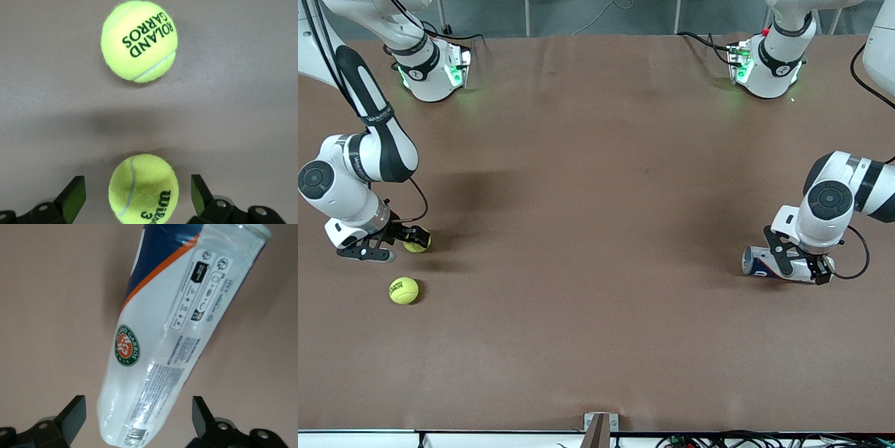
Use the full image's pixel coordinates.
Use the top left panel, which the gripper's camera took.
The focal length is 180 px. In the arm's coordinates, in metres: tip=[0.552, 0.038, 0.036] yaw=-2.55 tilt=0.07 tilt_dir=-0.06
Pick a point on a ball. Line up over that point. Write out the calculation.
Ball: pixel (143, 189)
Where the gripper would land: (138, 178)
Error right in the picture ≈ 0.006 m
Error up in the picture ≈ -0.002 m
Picture right, in the arm's axes = (cos(yaw), sin(yaw)) = (cos(-2.55), sin(-2.55)) = (-0.830, -0.558)
Picture up, in the arm's axes = (-sin(yaw), cos(yaw)) = (0.558, -0.830)
Move = error right × picture right + error up × picture up = 0.006 × (-0.830, -0.558) + (-0.002) × (0.558, -0.830) = (-0.006, -0.002) m
Goal = tip + move = (0.552, 0.038) + (-0.006, -0.002) = (0.546, 0.036) m
Distance to move = √((-0.006)² + (-0.002)²) = 0.006 m
Lined up before the move (within 0.02 m)? 0.006 < 0.02, so yes
